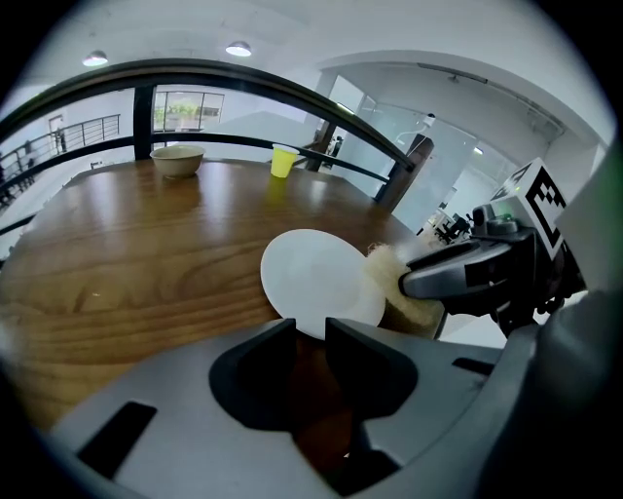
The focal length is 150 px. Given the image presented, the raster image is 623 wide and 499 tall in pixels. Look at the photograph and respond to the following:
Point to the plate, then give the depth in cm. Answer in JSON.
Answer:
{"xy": [316, 284], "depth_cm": 16.6}

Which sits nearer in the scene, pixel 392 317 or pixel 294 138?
pixel 392 317

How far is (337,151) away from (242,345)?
4655 mm

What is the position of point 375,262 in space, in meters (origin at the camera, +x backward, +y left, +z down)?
(-0.131, -0.060, 0.014)

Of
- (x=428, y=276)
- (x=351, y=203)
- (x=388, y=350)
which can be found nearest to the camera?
(x=388, y=350)

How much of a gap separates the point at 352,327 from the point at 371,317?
91 millimetres

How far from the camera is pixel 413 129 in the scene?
2286 mm

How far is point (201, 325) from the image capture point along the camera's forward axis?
9.7 centimetres

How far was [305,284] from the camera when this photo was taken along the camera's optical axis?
0.160 meters

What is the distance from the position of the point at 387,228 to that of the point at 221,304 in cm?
42.4

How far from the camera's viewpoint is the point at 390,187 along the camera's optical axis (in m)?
1.101

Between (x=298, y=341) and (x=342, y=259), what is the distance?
4.99 inches

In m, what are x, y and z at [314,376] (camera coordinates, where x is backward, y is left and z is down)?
(-0.098, -0.003, 0.105)

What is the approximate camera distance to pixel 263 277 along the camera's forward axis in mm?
139

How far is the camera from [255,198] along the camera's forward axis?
26.3 cm

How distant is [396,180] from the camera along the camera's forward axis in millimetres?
1155

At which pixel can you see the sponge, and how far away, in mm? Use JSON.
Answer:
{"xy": [384, 273], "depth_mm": 127}

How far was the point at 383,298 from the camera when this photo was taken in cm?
17.1

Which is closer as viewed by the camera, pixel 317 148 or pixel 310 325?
pixel 310 325

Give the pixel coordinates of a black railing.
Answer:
(291, 92)
